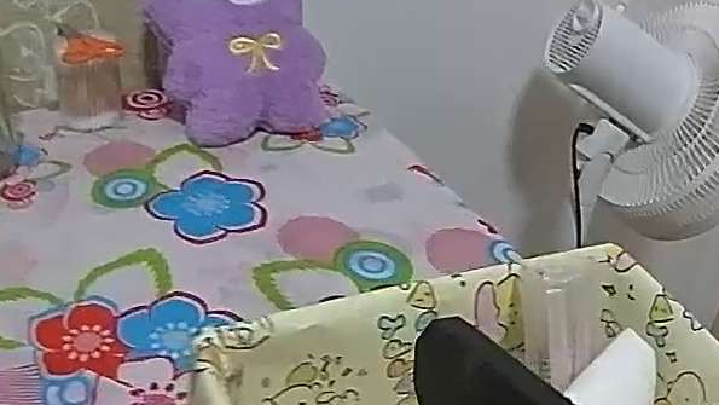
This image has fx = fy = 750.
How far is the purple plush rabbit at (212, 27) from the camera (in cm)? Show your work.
True span: about 11.7 cm
Edge pixels: (164, 39), (301, 7)
Span in the image = sqrt((301 - 164)^2 + (39 - 7)^2) = 141 px
Distance = focal length * true span / span in the image = 750 * 11.7 / 141 = 62.2 cm
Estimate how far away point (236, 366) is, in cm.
26.0
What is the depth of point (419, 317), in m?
0.279
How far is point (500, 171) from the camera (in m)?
0.918
